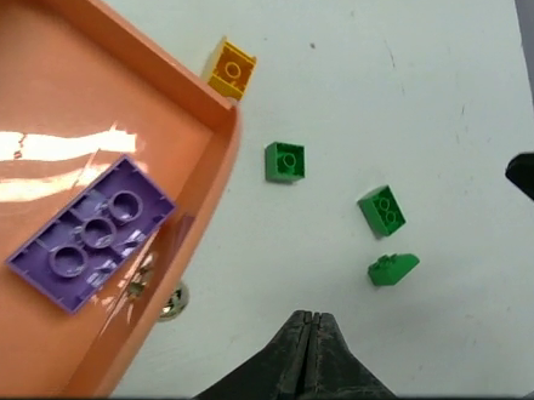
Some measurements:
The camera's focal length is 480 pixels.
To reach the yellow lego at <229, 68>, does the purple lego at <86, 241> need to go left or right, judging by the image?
right
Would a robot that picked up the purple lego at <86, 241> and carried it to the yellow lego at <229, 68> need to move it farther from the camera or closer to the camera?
farther
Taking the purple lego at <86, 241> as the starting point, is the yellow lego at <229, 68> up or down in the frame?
up
